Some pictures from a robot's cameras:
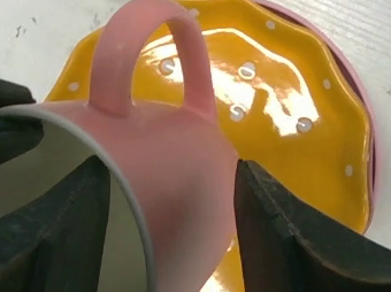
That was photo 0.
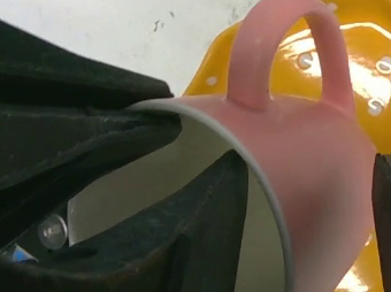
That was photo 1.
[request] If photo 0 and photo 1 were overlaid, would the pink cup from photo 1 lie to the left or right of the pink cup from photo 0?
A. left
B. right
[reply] B
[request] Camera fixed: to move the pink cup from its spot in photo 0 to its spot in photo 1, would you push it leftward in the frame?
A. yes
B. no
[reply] B
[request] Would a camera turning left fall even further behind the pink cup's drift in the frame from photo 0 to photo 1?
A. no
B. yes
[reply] B
